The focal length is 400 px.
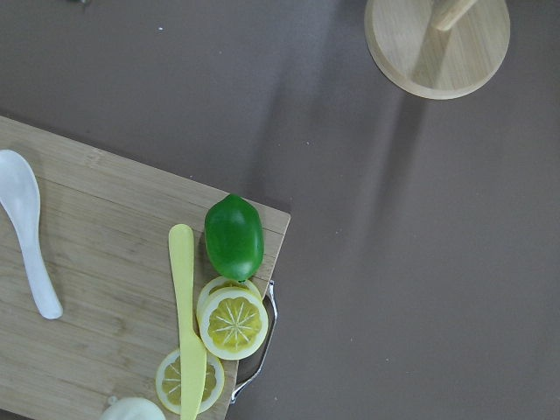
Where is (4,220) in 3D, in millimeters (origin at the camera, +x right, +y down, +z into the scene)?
(-244, 10, 356)

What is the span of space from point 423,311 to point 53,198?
358 mm

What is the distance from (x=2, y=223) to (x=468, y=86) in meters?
0.456

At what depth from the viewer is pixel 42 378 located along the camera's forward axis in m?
0.348

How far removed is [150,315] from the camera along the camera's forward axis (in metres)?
0.357

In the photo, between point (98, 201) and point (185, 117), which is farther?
point (185, 117)

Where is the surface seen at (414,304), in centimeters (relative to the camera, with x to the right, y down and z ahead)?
(12.8, 9.2, 39.0)

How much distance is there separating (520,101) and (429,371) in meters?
0.287

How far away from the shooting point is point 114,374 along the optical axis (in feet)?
1.154

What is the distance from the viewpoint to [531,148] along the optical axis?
410 millimetres

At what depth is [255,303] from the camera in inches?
13.76

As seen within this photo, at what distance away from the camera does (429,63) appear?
40.1cm

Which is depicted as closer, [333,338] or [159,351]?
[159,351]

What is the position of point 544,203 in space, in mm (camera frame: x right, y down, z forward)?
(266, -5, 407)

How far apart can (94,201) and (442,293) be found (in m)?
0.336

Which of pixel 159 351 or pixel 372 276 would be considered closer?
pixel 159 351

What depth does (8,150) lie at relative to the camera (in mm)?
339

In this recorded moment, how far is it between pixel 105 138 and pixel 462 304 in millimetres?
378

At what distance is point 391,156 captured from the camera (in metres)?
0.400

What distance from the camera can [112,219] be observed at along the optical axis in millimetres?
362

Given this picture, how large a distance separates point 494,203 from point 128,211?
0.353 m
